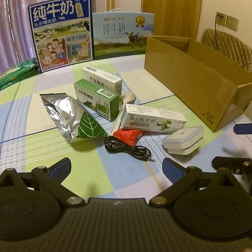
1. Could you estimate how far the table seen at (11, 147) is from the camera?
24.1 centimetres.
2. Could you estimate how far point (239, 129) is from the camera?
19.4 centimetres.
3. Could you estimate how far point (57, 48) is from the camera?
43.4 centimetres.
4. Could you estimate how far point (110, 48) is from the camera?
52.8 centimetres.
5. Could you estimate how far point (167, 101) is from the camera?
37.5 centimetres.
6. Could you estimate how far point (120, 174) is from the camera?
22.9 centimetres.
